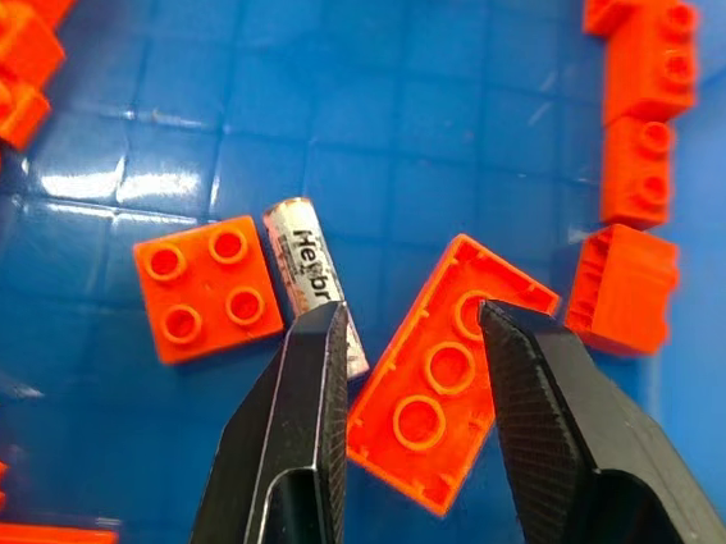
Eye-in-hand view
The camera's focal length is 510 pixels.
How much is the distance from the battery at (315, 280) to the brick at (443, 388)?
4.1 cm
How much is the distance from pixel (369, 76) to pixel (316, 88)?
1.8 cm
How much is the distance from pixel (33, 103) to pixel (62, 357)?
7.0 cm
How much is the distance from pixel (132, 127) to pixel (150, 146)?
0.8 cm
